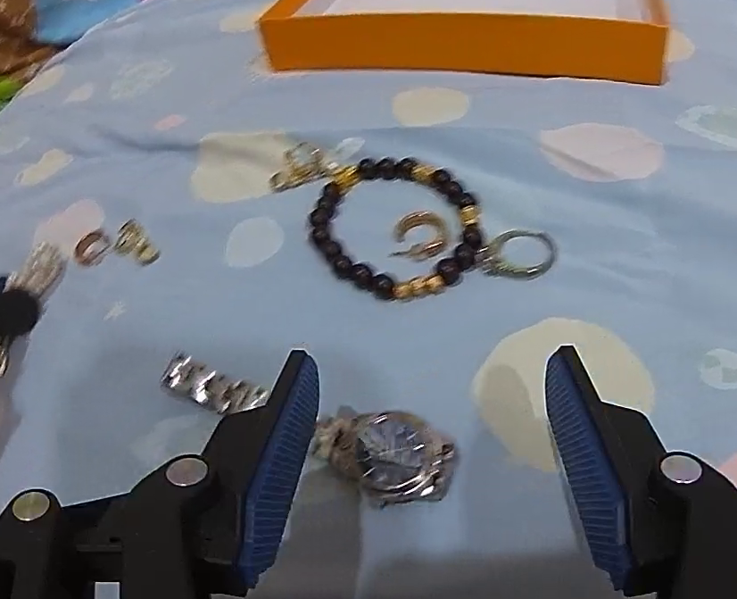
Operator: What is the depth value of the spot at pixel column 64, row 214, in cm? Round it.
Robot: 24
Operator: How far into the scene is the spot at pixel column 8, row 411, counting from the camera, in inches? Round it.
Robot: 7
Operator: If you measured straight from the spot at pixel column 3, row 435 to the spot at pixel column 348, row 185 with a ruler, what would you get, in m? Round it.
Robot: 0.17
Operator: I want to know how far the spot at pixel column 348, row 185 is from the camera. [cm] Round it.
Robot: 21
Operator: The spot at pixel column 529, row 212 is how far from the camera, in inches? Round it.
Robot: 7
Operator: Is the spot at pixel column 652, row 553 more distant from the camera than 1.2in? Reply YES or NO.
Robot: YES
